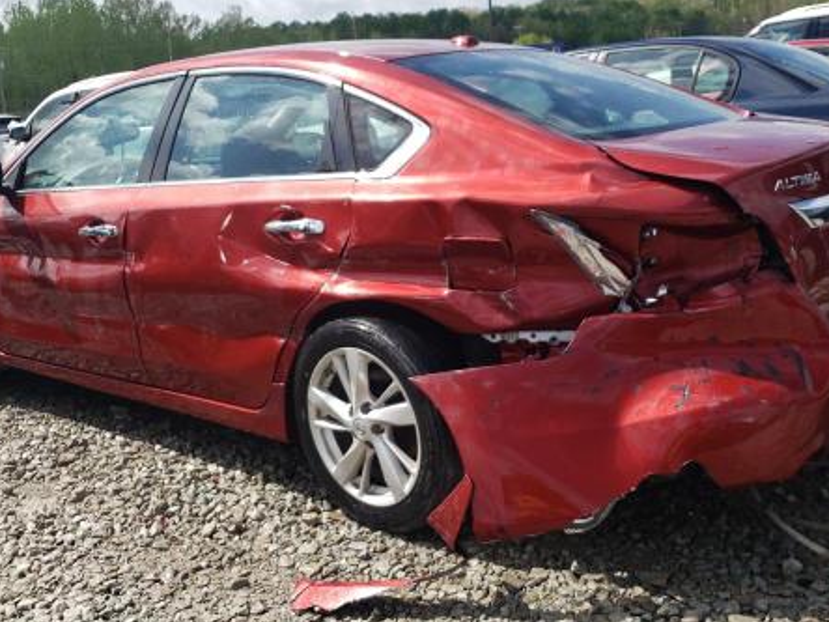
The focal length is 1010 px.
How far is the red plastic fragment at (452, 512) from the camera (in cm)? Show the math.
Edges: (467, 475), (443, 542)
Real size ≈ 20.8 cm
Apparent size = sqrt((467 - 443)^2 + (542 - 475)^2) = 71 px
Depth = focal length * real size / apparent size = 1010 * 20.8 / 71 = 295.9 cm
